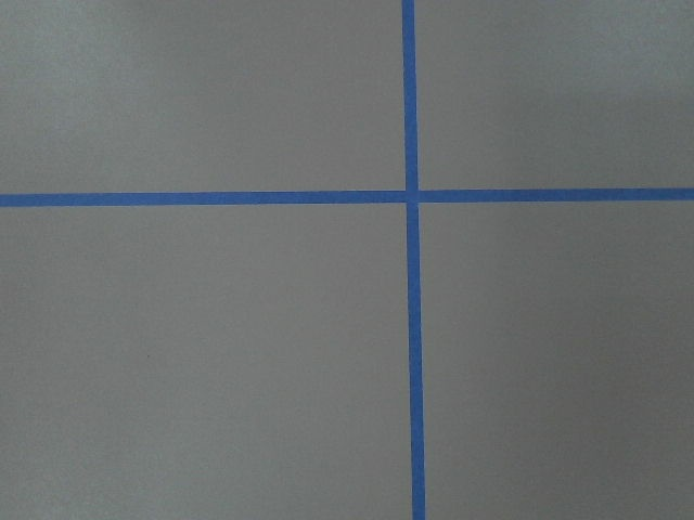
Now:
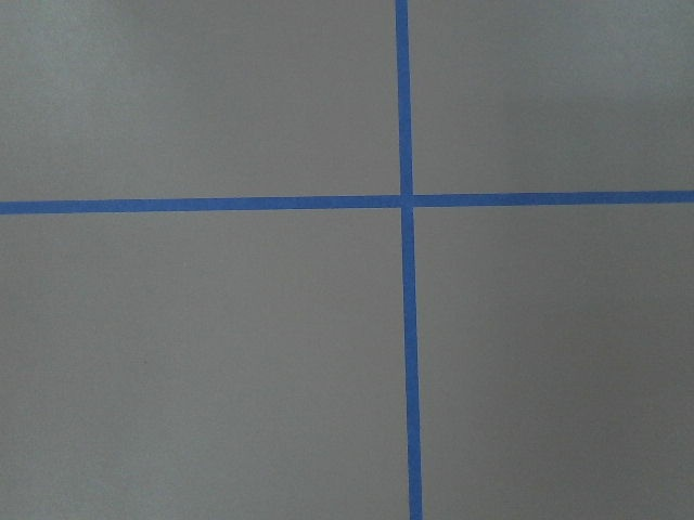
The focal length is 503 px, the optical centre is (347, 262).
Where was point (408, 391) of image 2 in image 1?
[412, 388]
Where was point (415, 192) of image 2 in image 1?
[421, 187]
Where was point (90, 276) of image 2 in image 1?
[93, 270]
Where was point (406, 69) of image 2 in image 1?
[412, 64]
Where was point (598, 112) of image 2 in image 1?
[605, 108]
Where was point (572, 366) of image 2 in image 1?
[576, 364]
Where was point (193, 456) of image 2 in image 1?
[196, 451]
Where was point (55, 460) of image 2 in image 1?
[57, 454]
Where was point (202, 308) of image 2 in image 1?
[205, 302]
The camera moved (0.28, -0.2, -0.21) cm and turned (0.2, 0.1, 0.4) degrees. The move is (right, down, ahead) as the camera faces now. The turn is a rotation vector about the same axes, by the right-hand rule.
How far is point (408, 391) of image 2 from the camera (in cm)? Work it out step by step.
In image 1: (412, 388)
Lens distortion: small
Corrected for the turn = (412, 388) rotated by (-0.2, -0.1, -0.4) degrees = (412, 389)
Parallax in x = 412 - 408 = 4 px, too small to triangulate
Depth by eye ≈ 39.4 cm
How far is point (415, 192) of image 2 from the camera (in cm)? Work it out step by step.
In image 1: (421, 187)
Lens distortion: small
Corrected for the turn = (421, 187) rotated by (-0.2, -0.1, -0.4) degrees = (420, 188)
Parallax in x = 420 - 415 = 5 px, too small to triangulate
Depth by eye ≈ 40.1 cm
